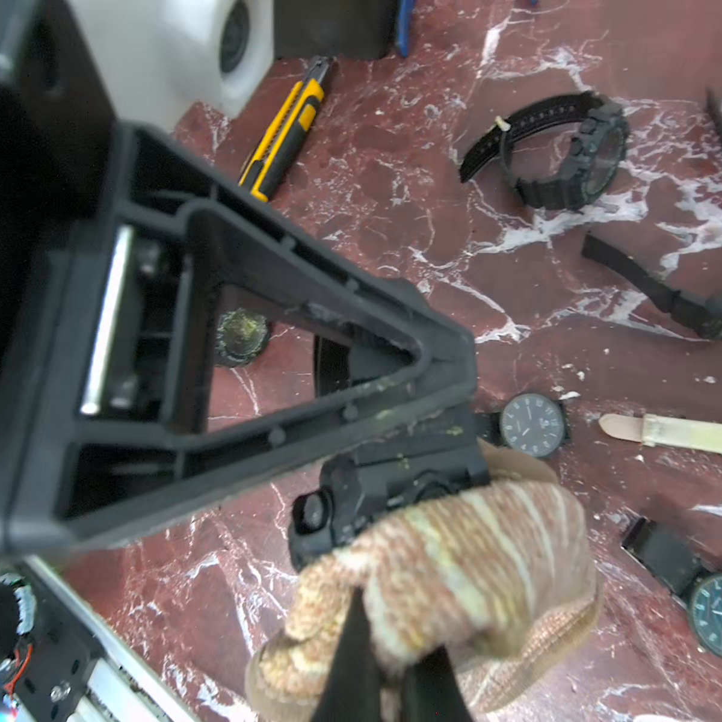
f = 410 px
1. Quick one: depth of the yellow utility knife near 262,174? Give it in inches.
14.3 inches
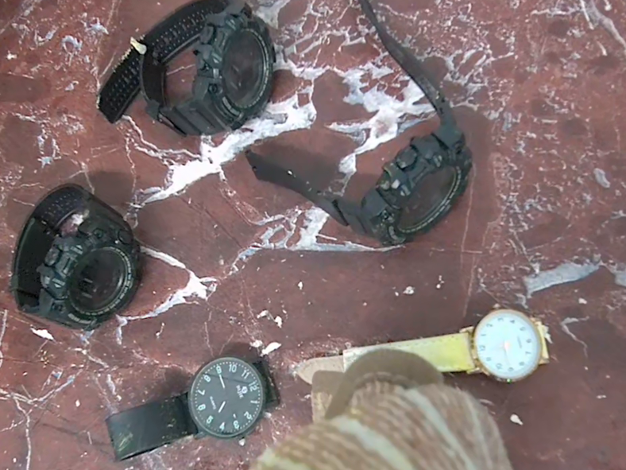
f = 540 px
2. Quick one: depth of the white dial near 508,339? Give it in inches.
9.7 inches
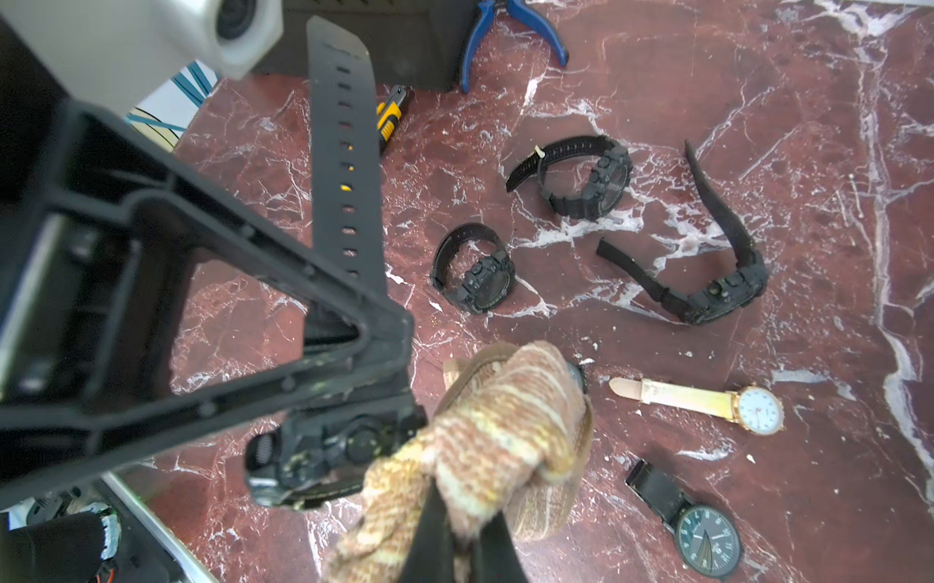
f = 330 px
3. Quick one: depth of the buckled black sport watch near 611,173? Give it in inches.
10.4 inches
